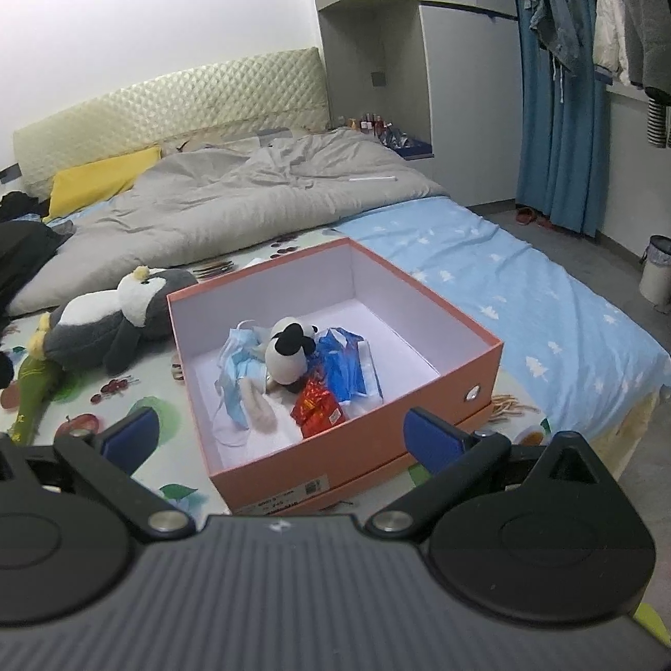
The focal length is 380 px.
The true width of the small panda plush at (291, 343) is 5.2 centimetres.
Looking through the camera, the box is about 48.3 centimetres away.
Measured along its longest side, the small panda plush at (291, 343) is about 8.5 centimetres.
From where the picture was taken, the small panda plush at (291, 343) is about 45.7 centimetres away.
